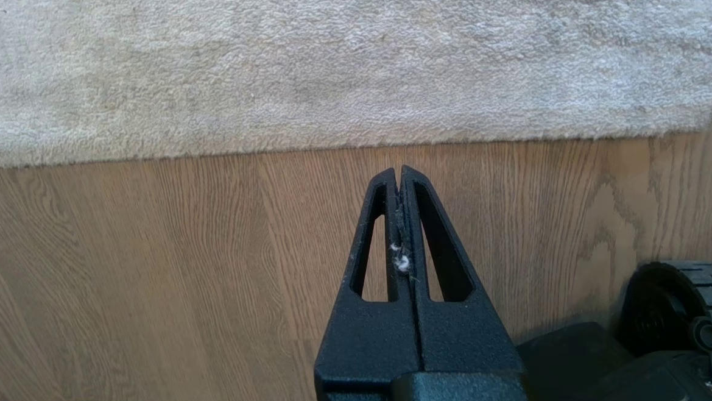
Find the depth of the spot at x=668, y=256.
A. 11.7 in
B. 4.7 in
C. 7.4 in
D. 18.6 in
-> D. 18.6 in
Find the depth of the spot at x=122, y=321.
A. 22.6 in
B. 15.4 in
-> A. 22.6 in
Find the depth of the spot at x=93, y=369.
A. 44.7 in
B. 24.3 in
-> B. 24.3 in
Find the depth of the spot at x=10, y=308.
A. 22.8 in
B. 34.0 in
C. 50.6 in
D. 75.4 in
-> A. 22.8 in
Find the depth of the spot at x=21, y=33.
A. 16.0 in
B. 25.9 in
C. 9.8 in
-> A. 16.0 in
